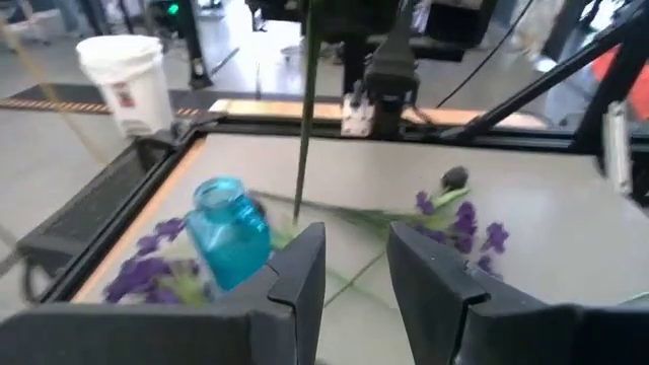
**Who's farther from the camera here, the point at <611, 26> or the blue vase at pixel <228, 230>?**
The point at <611, 26>.

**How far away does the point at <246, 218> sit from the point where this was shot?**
31.5 cm.

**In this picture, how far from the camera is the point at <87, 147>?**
219.4 cm.

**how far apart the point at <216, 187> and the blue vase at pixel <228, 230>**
4.2 cm.

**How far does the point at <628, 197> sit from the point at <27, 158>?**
287.0 cm.

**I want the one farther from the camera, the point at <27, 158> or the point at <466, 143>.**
The point at <27, 158>.

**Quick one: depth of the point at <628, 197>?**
50.2 cm.

